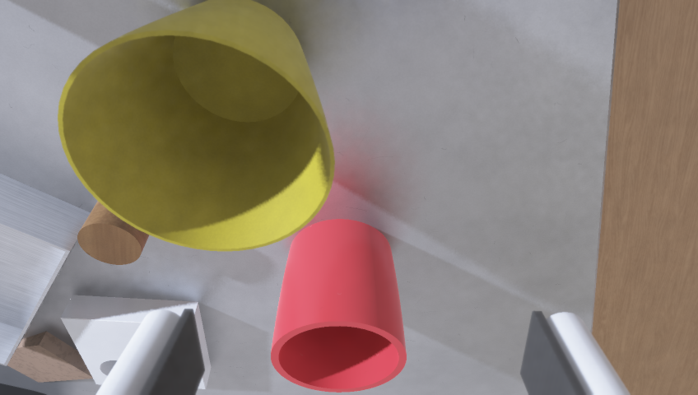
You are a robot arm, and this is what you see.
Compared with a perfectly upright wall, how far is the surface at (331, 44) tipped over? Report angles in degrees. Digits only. 90
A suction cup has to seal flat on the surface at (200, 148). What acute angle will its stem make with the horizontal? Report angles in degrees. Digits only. 12
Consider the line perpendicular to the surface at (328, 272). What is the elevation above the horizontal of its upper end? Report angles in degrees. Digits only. 2
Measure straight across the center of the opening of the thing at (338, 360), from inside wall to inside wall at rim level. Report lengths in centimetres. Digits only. 7
